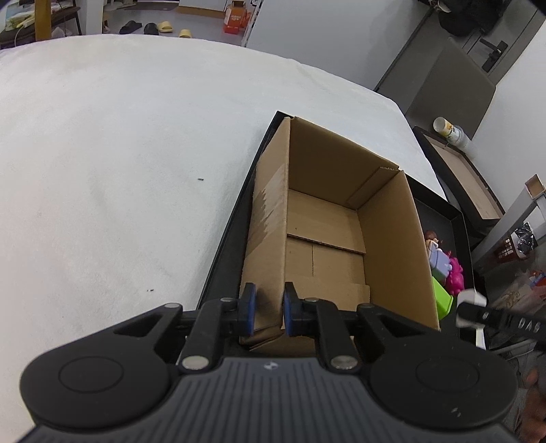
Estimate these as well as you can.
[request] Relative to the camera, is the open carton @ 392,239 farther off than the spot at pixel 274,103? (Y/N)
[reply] N
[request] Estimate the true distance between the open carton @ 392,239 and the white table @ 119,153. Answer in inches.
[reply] 12.5 inches
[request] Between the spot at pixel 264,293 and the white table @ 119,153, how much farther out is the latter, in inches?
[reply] 3.8 inches
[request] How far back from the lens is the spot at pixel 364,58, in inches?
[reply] 47.3 inches
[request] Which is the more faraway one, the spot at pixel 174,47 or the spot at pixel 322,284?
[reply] the spot at pixel 174,47
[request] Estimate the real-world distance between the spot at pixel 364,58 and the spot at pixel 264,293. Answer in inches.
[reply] 63.9 inches
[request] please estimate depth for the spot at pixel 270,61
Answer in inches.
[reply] 19.9 inches
